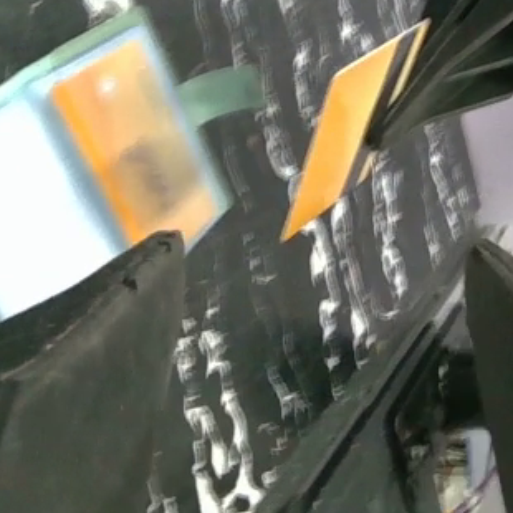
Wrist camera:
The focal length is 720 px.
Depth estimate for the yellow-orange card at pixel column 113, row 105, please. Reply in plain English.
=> The camera is 11.0 inches from the yellow-orange card at pixel column 113, row 105.
